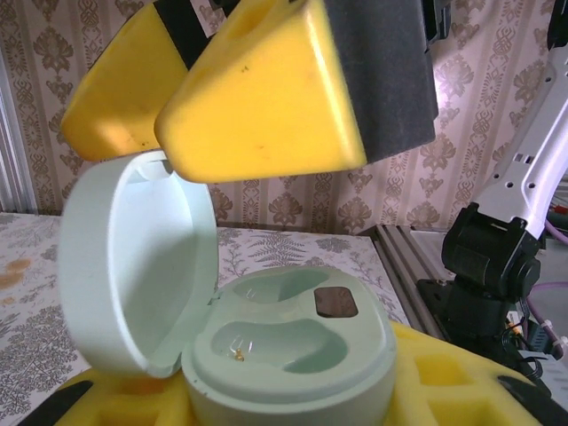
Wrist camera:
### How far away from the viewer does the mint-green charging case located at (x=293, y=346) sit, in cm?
6.2 cm

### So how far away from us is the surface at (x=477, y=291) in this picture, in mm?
384 mm

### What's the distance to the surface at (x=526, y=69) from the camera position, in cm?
60.2 cm

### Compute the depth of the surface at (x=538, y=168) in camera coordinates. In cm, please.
33.4 cm

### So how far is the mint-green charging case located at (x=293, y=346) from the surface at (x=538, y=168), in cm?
37.2 cm

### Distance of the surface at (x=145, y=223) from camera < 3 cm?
No

